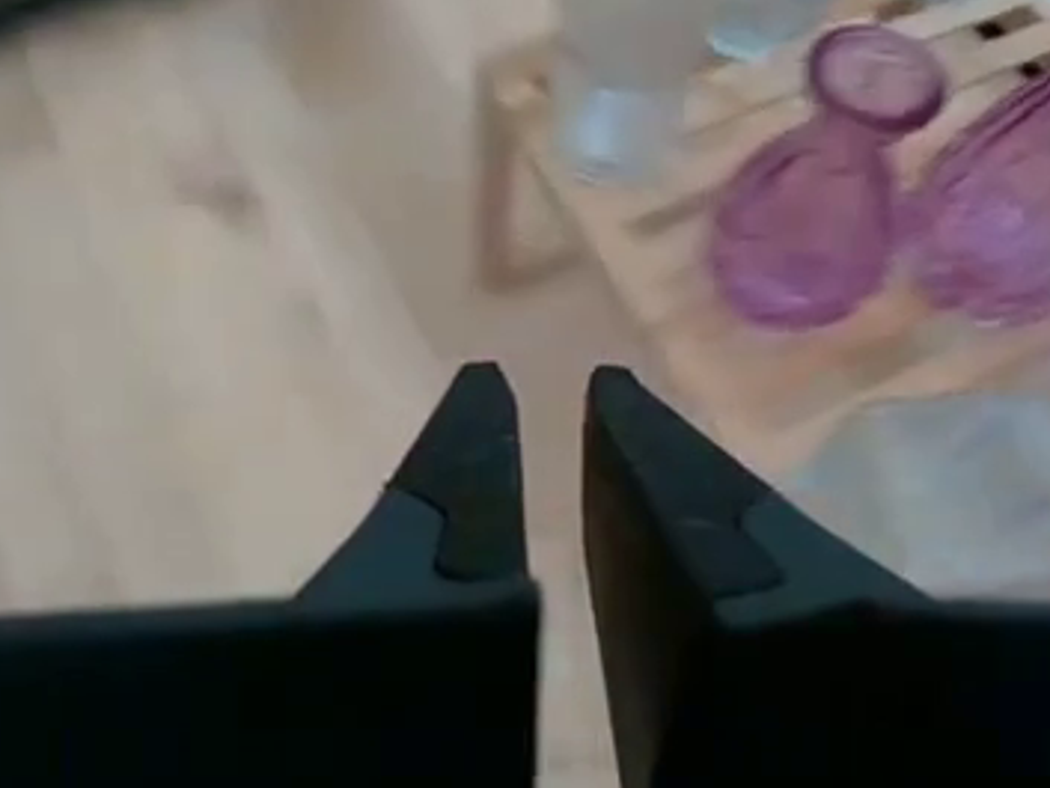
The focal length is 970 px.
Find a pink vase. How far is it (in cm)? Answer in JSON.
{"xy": [804, 245], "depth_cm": 33.5}
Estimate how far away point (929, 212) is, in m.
0.357
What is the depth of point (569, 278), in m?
0.537
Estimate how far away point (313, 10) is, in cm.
64.4
